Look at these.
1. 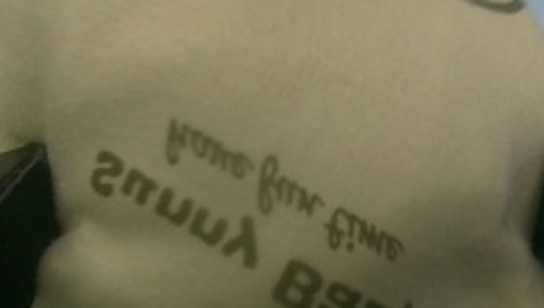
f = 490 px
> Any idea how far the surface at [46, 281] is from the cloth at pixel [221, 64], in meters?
0.045
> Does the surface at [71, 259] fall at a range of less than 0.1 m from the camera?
Yes.
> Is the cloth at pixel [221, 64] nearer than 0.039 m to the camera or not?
No.
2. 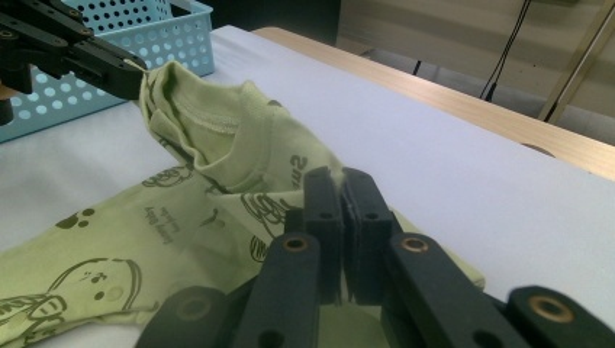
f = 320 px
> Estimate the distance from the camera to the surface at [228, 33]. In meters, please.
0.570
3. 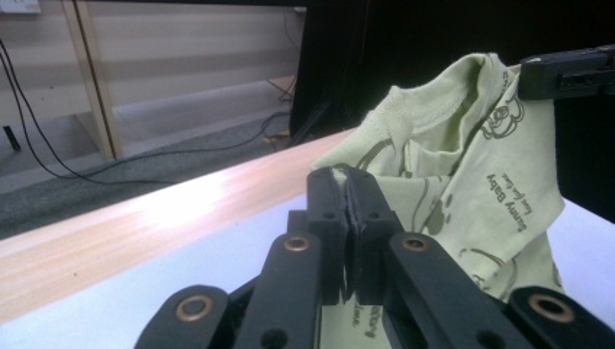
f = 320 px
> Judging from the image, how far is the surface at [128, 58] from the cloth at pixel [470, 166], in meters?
1.284
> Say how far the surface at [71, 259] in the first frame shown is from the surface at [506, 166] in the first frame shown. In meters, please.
0.077
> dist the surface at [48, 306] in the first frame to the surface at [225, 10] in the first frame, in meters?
0.057
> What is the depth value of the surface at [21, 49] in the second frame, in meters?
0.180
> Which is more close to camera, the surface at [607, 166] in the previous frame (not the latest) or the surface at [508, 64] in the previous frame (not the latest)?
surface at [607, 166] in the previous frame (not the latest)
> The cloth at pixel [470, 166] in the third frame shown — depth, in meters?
0.185
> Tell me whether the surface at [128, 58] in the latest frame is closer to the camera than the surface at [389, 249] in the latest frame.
No.
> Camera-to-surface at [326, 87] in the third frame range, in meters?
1.358
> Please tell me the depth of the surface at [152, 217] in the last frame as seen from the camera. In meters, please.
0.317
